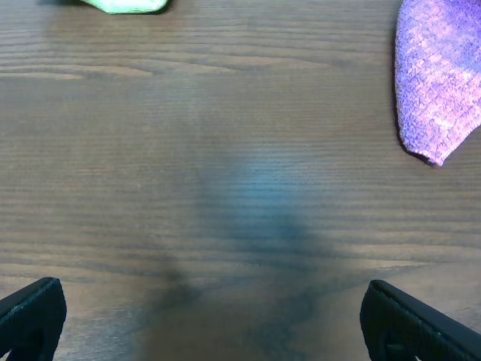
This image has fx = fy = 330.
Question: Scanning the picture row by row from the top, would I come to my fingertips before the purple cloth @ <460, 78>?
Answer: No.

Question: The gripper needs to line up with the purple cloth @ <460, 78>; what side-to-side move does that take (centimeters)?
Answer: Approximately 20.9 centimeters to the right.

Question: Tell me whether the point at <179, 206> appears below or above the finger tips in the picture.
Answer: In the picture, the point at <179, 206> is above the finger tips.

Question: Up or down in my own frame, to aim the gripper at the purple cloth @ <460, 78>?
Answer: Move the gripper up.

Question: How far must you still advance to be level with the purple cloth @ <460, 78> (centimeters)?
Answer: Roughly 20.9 centimeters.

